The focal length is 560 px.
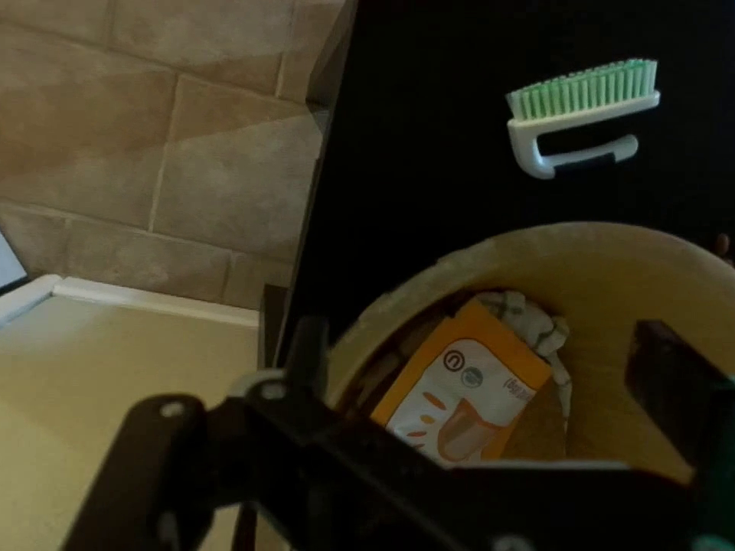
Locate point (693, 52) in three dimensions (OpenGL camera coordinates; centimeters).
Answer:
(24.2, 16.6, -41.7)

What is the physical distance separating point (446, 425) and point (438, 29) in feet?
0.865

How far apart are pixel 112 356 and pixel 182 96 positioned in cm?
52.1

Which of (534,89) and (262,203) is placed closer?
(534,89)

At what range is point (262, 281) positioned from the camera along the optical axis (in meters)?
1.130

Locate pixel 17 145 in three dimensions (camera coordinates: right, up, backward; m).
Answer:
(-0.630, 0.235, -1.017)

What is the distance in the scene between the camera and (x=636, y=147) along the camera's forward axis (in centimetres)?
41.2

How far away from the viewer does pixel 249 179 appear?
1095 mm

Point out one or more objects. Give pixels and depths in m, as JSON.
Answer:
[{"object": "brush", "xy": [584, 115], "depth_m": 0.391}, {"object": "orange bag", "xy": [465, 391], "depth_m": 0.302}, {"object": "table", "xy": [429, 184], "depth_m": 0.402}]

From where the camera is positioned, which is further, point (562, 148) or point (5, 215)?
point (5, 215)

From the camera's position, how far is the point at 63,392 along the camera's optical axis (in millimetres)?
638

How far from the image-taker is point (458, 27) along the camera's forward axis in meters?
0.388

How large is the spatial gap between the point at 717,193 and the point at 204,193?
2.885ft

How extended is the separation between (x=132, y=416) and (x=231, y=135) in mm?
1036

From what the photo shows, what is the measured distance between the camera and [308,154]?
3.626 ft

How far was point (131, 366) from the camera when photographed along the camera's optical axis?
75.0 cm

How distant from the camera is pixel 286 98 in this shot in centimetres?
107.7

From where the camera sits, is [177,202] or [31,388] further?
[177,202]
